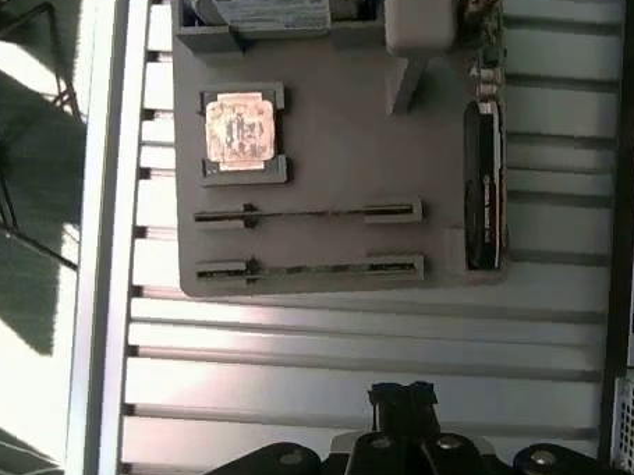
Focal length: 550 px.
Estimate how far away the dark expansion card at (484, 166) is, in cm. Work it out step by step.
Real size ≈ 9.2 cm
Edges: (484, 100), (484, 269)
Size in the image = 269 - 100 = 169 px
Depth = focal length × real size / size in the image = 550 × 9.2 / 169 = 29.9 cm
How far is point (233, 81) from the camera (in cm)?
36.3
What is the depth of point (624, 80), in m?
0.36
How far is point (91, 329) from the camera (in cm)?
36.8
